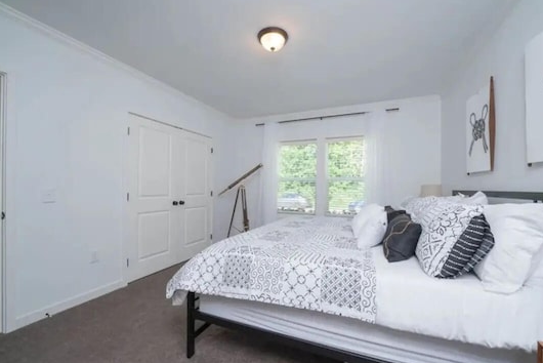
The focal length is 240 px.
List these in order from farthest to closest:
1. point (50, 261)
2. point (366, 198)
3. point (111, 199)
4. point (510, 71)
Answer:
point (366, 198)
point (111, 199)
point (50, 261)
point (510, 71)

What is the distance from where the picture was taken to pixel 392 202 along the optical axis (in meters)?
3.48

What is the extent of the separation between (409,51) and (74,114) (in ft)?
10.8

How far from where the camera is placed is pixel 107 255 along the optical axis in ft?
8.42

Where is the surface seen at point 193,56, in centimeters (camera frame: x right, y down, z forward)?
(-80, -128, 247)

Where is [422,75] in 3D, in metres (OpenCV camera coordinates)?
(1.80, -1.25, 2.76)

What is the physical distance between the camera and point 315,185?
4.08 metres

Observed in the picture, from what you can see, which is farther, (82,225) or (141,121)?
(141,121)

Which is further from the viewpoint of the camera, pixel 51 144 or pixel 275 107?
pixel 275 107

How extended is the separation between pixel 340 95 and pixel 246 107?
1535 millimetres

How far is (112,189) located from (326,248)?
7.80 feet

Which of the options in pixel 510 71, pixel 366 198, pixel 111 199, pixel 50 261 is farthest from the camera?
pixel 366 198

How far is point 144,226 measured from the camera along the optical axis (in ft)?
9.89

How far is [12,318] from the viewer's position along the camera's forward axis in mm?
1877

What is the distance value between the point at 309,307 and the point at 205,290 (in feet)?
2.16

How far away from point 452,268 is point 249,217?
3.68 metres

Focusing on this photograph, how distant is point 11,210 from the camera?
75.1 inches

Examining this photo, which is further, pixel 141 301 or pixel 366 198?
pixel 366 198

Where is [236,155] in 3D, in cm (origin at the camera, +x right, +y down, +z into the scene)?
(-69, -51, 471)

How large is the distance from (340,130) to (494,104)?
83.2 inches

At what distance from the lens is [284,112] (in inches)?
165

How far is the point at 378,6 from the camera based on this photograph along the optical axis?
1.73m

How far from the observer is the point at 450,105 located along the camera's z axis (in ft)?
9.68
